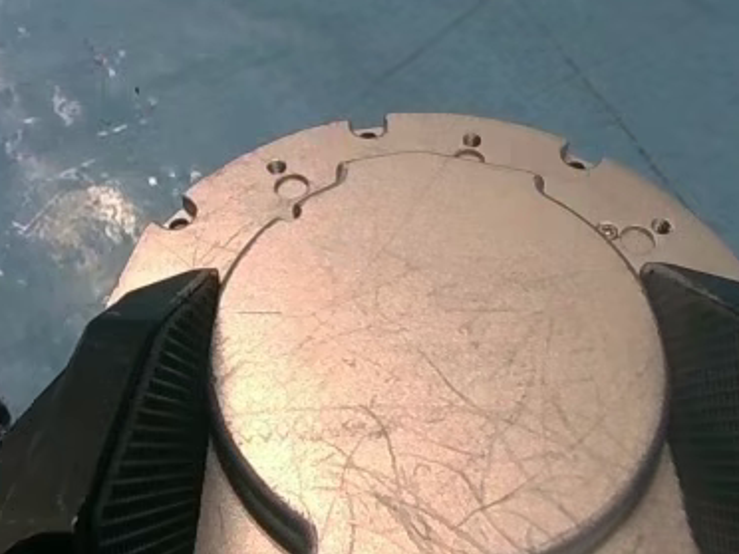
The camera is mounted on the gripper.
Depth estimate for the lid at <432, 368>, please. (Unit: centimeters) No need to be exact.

9 centimeters

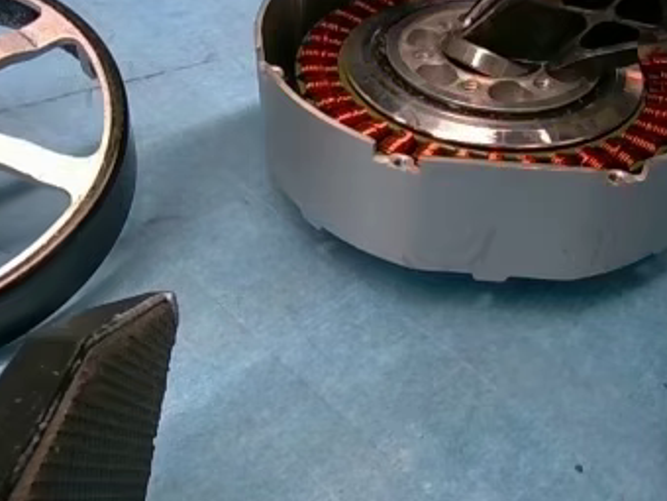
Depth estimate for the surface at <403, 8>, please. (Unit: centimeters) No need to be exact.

17 centimeters

